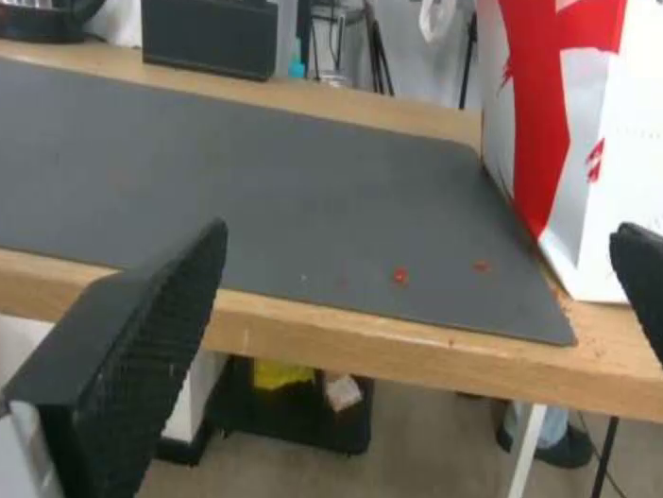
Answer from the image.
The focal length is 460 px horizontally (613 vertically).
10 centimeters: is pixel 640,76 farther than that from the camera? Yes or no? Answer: Yes.
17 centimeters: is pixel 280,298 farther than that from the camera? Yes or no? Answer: Yes.
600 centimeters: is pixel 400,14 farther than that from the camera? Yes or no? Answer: No.
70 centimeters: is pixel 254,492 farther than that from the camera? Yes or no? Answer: Yes.
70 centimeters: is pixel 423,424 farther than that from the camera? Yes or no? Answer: Yes.
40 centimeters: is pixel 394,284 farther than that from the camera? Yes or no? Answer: No.
